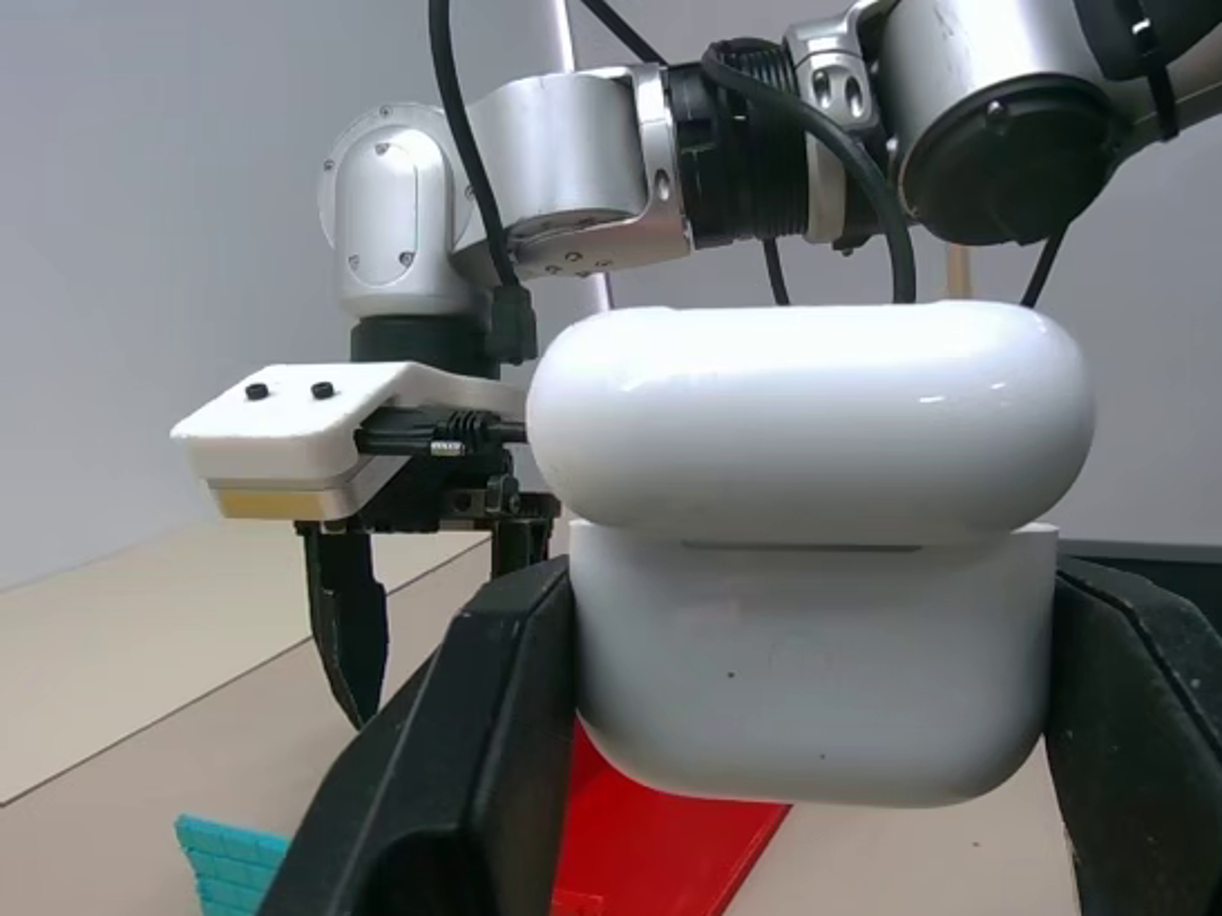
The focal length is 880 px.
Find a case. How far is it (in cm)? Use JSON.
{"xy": [816, 581], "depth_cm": 8.7}
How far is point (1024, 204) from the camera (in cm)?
26.6
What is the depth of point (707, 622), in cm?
8.9
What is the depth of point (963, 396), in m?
0.071
